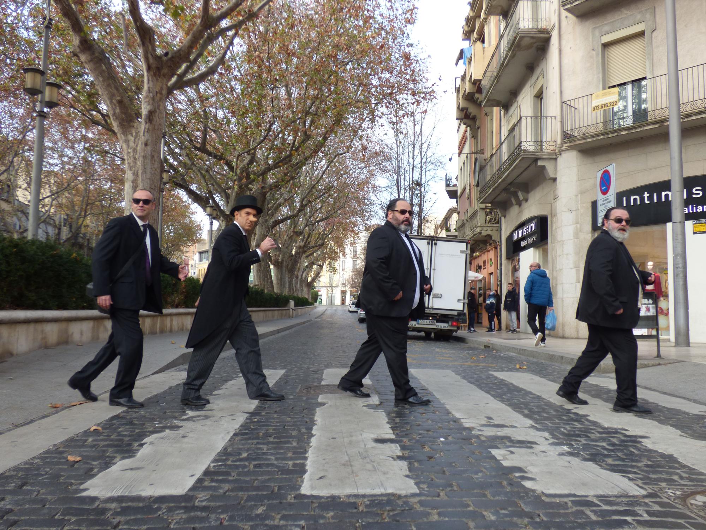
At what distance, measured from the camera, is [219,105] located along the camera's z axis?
69.3ft

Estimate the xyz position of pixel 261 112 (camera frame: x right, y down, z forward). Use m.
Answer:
(-2.97, -4.94, 19.47)

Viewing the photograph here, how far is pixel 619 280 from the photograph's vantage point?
5.38m

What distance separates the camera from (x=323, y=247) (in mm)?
58844

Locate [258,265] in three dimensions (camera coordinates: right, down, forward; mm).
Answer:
(-5507, 10, 34938)

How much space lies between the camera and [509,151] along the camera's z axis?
20.6 m

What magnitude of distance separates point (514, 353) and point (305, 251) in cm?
3496

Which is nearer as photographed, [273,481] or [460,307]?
[273,481]

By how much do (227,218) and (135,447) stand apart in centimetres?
2078

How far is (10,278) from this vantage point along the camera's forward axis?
25.8 feet

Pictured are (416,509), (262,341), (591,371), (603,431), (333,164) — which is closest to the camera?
(416,509)

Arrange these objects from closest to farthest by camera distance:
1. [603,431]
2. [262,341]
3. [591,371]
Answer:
[603,431] < [591,371] < [262,341]

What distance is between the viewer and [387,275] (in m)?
5.32

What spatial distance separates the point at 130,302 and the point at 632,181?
1422 cm

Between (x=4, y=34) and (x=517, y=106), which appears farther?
(x=517, y=106)

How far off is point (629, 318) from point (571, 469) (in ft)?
7.50

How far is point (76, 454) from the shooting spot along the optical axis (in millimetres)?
3680

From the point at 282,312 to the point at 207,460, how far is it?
31398 millimetres

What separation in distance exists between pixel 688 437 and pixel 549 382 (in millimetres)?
2904

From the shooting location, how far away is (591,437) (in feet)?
14.0

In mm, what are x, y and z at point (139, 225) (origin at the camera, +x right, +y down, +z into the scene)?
(-1899, -351, 5340)

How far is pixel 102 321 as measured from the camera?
9961 millimetres

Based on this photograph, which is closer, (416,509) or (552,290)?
(416,509)
